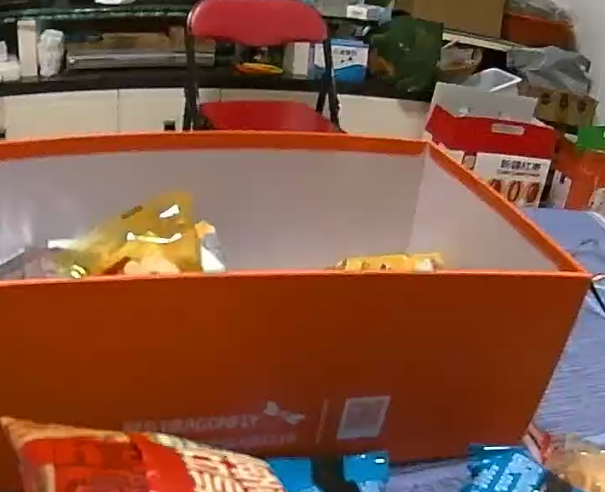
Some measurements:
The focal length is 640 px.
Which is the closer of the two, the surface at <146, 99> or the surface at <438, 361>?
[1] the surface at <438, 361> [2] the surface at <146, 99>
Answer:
1
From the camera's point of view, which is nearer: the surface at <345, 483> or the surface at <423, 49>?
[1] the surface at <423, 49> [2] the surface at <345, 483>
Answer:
2
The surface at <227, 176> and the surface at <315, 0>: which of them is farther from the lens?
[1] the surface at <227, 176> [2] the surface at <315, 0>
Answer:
2
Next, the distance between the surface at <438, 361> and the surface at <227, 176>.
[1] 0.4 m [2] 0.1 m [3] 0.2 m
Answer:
3
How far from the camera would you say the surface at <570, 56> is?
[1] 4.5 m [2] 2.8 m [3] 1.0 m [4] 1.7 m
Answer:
4
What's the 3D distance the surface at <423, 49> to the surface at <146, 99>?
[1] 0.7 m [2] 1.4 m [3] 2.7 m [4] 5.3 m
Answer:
1
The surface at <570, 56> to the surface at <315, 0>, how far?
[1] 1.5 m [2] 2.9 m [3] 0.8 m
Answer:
3
